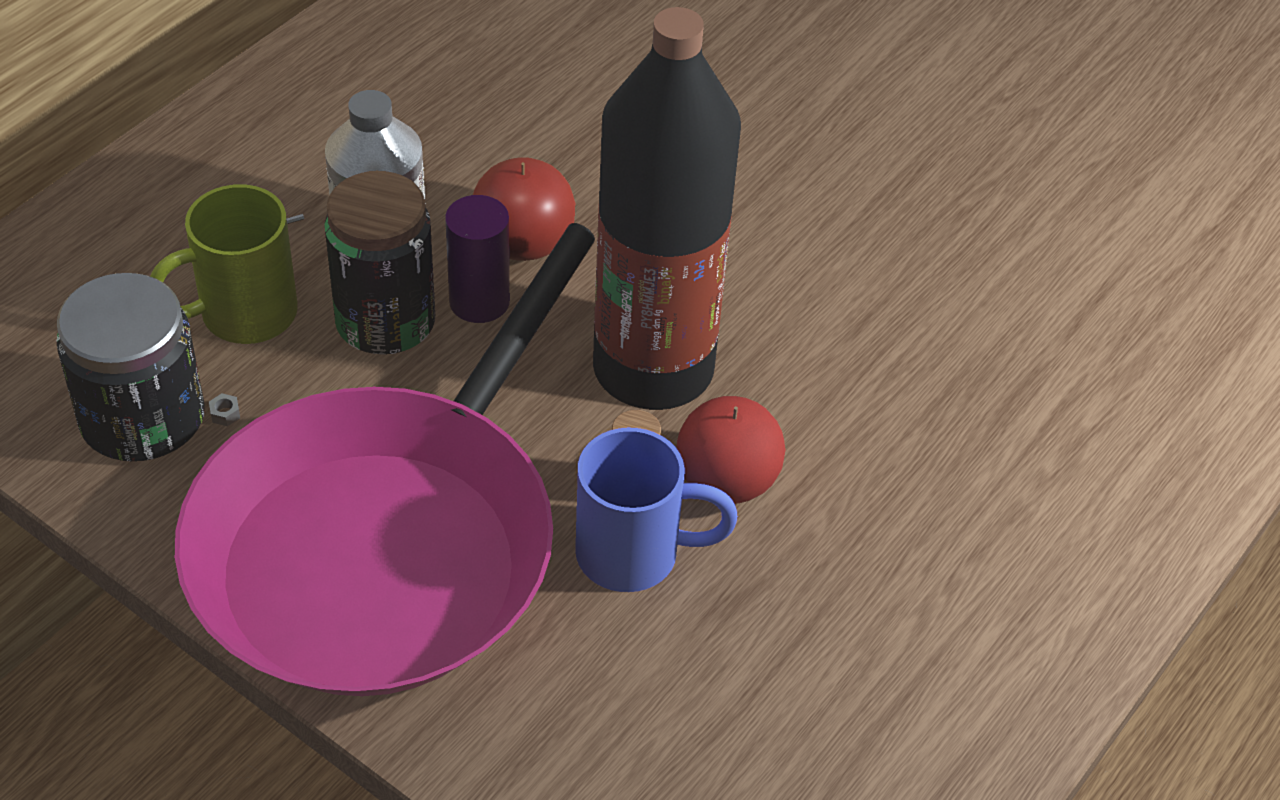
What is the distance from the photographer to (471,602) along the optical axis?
4.239ft

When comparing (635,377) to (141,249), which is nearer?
(635,377)

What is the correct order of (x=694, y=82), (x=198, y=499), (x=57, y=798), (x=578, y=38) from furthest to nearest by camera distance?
1. (x=57, y=798)
2. (x=578, y=38)
3. (x=198, y=499)
4. (x=694, y=82)

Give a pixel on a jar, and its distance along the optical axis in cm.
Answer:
[130,367], 128.6 cm

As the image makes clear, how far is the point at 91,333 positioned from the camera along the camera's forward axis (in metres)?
1.291

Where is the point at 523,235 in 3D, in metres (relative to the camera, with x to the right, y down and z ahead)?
(-0.085, -0.120, 1.449)

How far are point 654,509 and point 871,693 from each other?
0.599 feet

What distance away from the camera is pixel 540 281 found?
139.4 centimetres

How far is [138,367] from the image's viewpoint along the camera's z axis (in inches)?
50.72

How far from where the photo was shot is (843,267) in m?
1.506

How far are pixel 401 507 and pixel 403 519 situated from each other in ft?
0.033

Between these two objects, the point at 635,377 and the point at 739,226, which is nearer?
the point at 635,377

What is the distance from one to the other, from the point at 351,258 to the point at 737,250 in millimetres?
314

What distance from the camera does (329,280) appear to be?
4.839 feet

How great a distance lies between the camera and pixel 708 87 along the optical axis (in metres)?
1.222

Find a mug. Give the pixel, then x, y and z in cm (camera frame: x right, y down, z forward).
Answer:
(641,533), at (0.1, 8.4, 125.9)

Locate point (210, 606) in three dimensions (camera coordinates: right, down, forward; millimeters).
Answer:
(-270, 130, 1254)

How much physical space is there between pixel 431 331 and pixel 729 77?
14.43 inches

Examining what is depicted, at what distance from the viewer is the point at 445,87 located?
1.617 m
